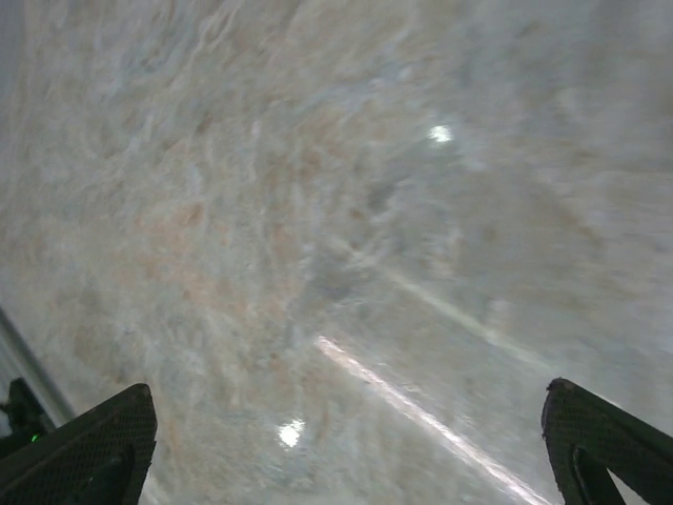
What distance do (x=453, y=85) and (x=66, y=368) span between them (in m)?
0.474

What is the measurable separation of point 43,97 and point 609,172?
1.647 feet

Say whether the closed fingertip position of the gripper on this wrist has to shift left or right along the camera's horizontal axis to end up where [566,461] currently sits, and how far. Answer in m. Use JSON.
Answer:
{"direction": "right", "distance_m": 0.045}

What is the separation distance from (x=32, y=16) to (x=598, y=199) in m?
0.538

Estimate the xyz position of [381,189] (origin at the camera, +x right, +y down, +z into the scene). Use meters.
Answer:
(0.020, -0.032, 0.209)

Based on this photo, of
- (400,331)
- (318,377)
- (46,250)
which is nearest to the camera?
(400,331)

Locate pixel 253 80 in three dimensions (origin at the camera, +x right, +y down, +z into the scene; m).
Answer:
(-0.053, -0.106, 0.252)

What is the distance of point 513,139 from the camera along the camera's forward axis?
0.564 feet

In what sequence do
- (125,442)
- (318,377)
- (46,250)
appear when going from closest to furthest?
(125,442) < (318,377) < (46,250)

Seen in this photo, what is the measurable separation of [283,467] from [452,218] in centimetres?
19.3

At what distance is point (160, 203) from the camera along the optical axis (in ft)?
1.042

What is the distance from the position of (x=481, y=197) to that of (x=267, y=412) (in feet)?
0.623

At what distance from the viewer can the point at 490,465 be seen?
0.189 metres

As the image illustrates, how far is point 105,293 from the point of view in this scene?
37.7 centimetres

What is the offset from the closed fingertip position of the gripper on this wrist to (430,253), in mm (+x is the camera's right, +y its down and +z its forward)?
(41, -35, 102)

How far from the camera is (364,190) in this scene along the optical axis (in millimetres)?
215

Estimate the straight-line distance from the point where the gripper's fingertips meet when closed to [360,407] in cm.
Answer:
14.2

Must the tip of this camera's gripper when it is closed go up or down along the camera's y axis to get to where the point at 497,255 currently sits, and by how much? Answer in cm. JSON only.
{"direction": "up", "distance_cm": 3.4}

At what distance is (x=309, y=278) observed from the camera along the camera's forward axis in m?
0.240

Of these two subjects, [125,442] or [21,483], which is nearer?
[21,483]

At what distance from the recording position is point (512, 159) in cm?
17.3

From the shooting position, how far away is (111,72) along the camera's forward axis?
34.3 cm

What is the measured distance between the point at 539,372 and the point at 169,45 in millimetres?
314

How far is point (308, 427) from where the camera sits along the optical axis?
0.820 ft

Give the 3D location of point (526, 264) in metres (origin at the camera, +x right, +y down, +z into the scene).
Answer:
(0.078, 0.005, 0.173)

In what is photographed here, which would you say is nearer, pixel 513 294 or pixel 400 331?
pixel 513 294
